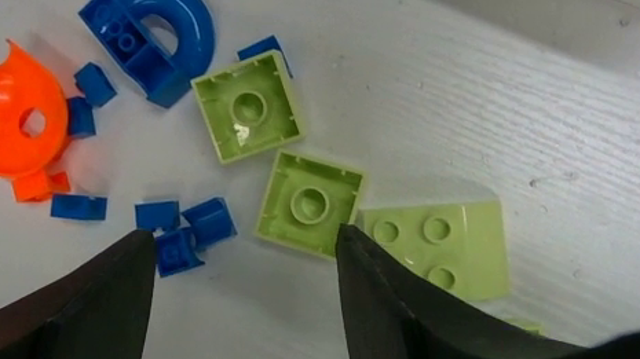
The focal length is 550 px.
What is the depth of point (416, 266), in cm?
17.6
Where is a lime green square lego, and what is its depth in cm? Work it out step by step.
Position in the image: (311, 196)
Endpoints: (265, 192), (354, 217)
Apparent size = √((354 - 265)² + (217 - 192)²) = 92 px
Physical size ≈ 3.1 cm
Distance = focal length × physical size / apparent size = 550 × 3.1 / 92 = 18.5 cm
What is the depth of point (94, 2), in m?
0.211
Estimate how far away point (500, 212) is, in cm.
18.7
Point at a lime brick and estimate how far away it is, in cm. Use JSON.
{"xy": [452, 244], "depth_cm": 17.4}
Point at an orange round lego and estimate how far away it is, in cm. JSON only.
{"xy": [15, 113], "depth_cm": 22.6}
